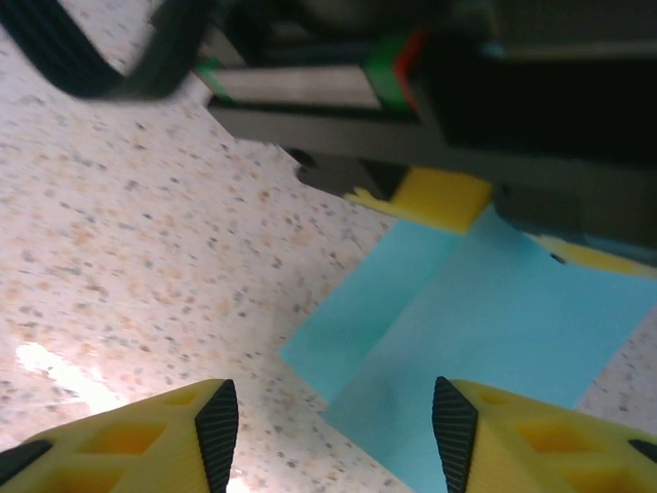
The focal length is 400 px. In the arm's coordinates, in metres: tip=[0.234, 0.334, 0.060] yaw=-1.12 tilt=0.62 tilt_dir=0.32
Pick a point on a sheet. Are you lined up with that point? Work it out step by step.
Sheet: pixel (493, 318)
Where the gripper would land if lowered straight down: (322, 371)
Offset right in the image ≈ 0.062 m
Offset up in the image ≈ 0.018 m
Image right, in the arm's axes = (cos(yaw), sin(yaw)) = (cos(-1.12), sin(-1.12)) = (0.436, -0.900)
Image up, in the arm's axes = (-sin(yaw), cos(yaw)) = (0.900, 0.436)
Move = offset right * image right + offset up * image up = 0.062 * (0.436, -0.900) + 0.018 * (0.900, 0.436) = (0.043, -0.048) m
Target = tip + move = (0.234, 0.334) + (0.043, -0.048) = (0.277, 0.286) m
Distance to move = sqrt(0.043^2 + (-0.048)^2) = 0.064 m
Lined up (within 0.02 m)? 0.064 >= 0.02, so no
